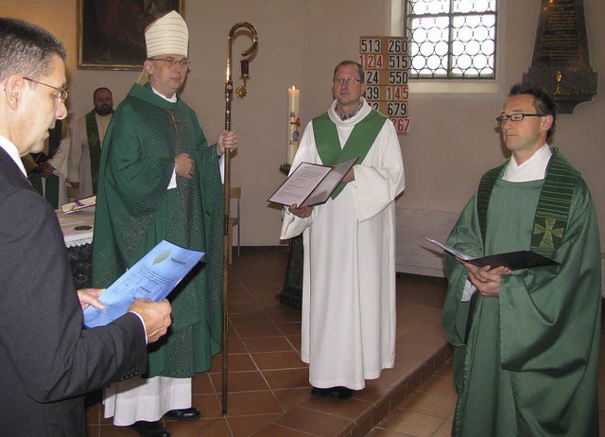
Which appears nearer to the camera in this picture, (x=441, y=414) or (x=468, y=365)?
(x=468, y=365)

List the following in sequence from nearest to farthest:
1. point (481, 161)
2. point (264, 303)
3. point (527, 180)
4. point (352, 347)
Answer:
point (527, 180) → point (352, 347) → point (264, 303) → point (481, 161)

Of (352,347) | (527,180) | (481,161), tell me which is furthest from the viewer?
(481,161)

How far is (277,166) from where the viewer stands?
8047 millimetres

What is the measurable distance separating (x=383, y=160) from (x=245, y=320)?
204 cm

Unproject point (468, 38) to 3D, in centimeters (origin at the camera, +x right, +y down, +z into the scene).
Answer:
(182, -197, 727)

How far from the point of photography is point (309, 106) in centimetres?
785

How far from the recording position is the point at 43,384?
132 cm

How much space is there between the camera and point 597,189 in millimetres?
6316

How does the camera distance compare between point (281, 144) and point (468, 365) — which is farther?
point (281, 144)

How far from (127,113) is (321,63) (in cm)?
474

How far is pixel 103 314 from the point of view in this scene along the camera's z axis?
1.68m

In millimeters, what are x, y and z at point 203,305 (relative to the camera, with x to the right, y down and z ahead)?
(-522, 462, 3506)

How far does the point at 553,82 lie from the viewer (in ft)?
20.5

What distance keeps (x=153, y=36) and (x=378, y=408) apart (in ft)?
7.68

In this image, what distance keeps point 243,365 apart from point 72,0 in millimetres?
5273

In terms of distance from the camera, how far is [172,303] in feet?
10.9

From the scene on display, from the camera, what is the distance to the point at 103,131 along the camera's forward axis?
7.17 m

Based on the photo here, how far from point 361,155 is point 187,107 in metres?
1.02

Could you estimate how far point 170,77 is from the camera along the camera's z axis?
3314mm

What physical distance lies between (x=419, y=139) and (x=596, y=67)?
187cm

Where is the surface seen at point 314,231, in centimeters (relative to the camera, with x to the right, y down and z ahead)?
(7, 7, 384)

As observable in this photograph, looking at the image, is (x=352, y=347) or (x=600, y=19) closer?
(x=352, y=347)
